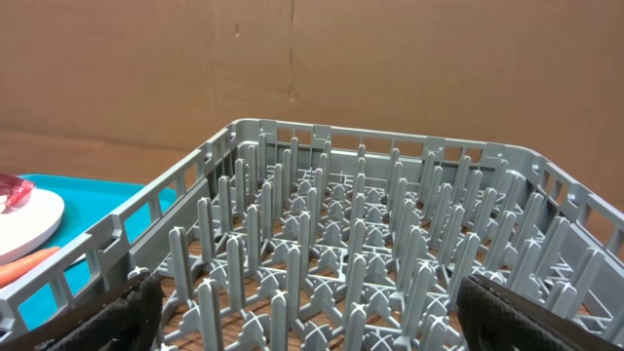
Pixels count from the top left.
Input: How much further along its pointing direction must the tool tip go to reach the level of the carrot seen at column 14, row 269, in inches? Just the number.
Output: 7
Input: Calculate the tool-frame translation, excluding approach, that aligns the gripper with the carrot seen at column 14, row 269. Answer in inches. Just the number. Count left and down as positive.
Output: 12, 6
